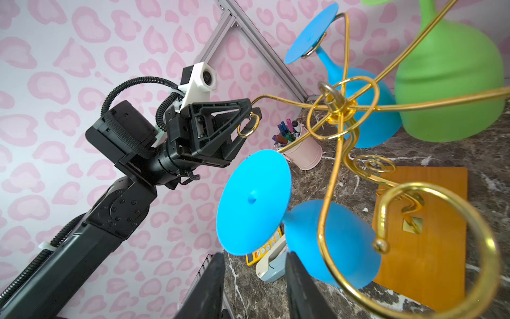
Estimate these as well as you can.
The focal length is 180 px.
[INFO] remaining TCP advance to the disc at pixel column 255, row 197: 4.7 centimetres
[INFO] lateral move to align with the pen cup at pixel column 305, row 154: right: 14.6 centimetres
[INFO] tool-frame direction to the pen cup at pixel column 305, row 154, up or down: down
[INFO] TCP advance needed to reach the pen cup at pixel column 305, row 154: 40.3 centimetres
